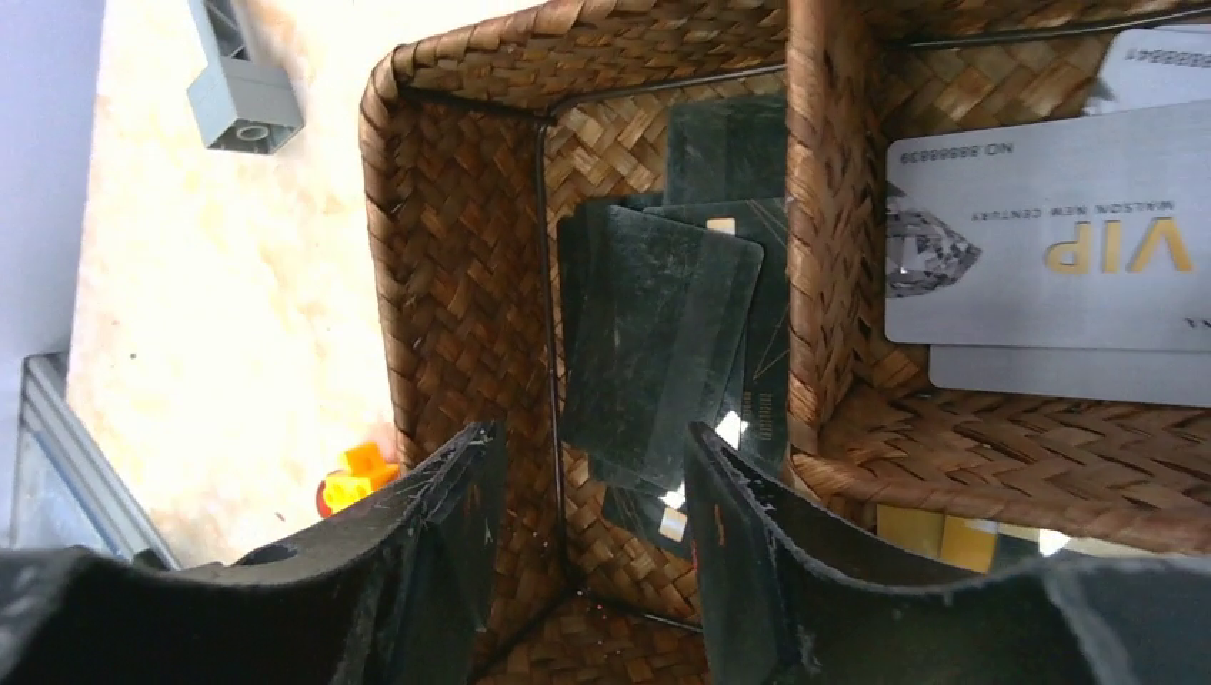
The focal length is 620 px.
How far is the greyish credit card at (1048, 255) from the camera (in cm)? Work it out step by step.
Physical size ≈ 5.4 cm
Edges: (1048, 123), (1048, 346)
Size in the image = 346 - 123 = 223 px
Depth = focal length * physical size / size in the image = 620 * 5.4 / 223 = 15.0 cm
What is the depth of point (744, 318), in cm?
18.9
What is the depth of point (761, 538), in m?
0.08
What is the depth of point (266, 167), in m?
0.31
